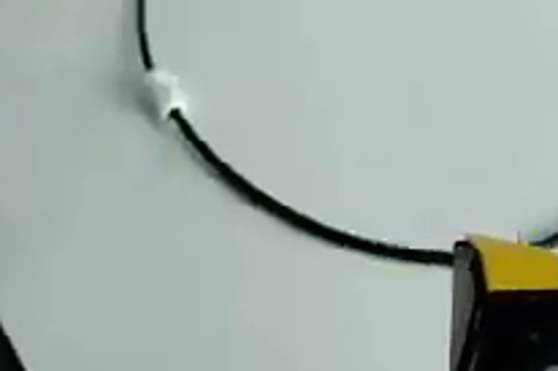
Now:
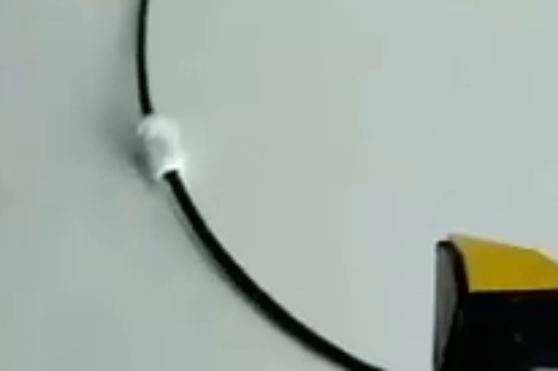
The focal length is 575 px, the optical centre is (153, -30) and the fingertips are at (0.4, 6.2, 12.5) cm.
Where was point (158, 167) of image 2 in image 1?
[163, 108]
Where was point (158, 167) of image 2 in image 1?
[163, 108]
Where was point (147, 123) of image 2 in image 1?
[151, 76]
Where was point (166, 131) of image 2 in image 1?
[167, 79]
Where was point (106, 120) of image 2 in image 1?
[117, 86]
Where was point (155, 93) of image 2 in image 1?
[157, 58]
